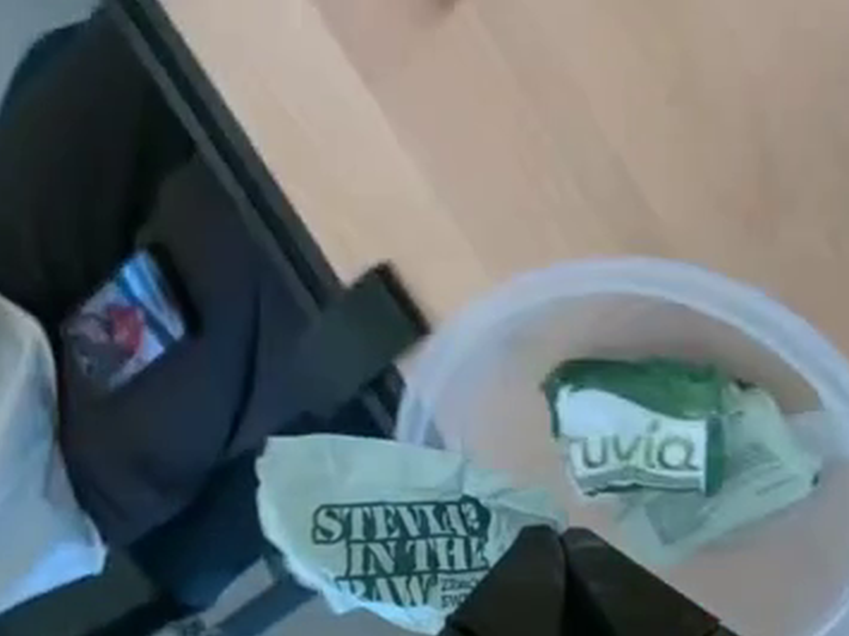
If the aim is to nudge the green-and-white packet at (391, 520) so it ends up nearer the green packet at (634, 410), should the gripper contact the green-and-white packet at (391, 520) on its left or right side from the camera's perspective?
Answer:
Left.
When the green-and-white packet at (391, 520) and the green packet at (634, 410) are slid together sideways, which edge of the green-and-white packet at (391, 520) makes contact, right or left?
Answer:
Right.
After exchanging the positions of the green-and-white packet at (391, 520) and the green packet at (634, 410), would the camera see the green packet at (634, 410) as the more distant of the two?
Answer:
No.
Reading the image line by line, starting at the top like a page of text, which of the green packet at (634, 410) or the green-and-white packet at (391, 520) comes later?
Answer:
The green-and-white packet.
